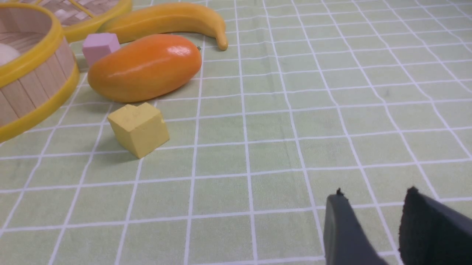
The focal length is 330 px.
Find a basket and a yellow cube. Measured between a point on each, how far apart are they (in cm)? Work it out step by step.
Basket: pixel (40, 76), depth ≈ 34.4 cm
Yellow cube: pixel (136, 122), depth ≈ 29.5 cm
Gap across the image ≈ 12.5 cm
Depth gap = 34.4 - 29.5 = 4.9 cm
Straight-line distance = sqrt(gap across the image^2 + depth gap^2) = sqrt(12.5^2 + 4.9^2) = 13.4 cm
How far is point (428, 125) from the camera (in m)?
0.322
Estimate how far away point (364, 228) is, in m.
0.246
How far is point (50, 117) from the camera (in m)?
0.363
